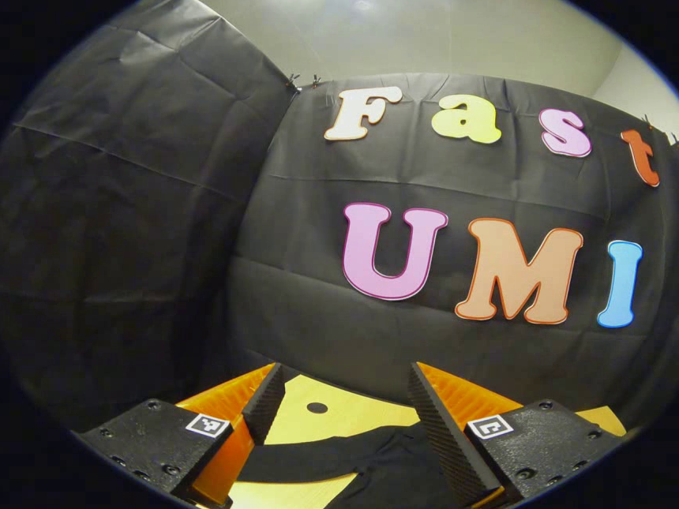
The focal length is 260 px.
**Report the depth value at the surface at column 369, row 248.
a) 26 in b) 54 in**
a

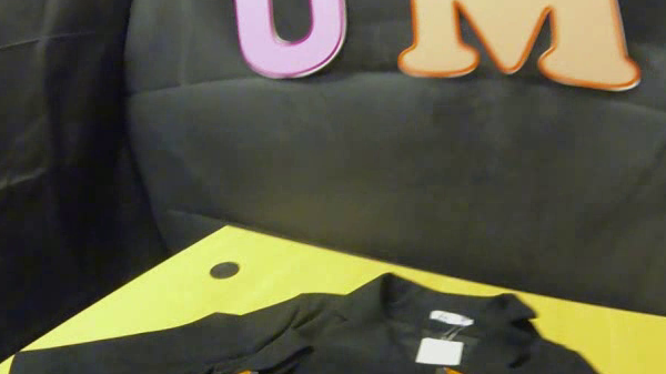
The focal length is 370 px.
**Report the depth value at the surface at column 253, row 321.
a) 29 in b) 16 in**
b

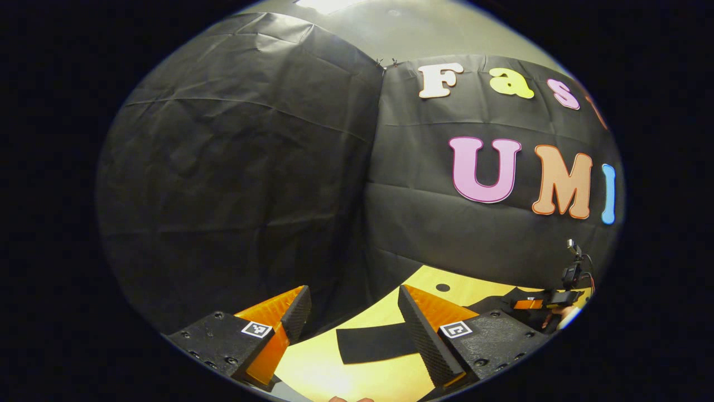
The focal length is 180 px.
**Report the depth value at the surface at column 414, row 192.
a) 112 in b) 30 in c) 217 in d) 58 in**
b

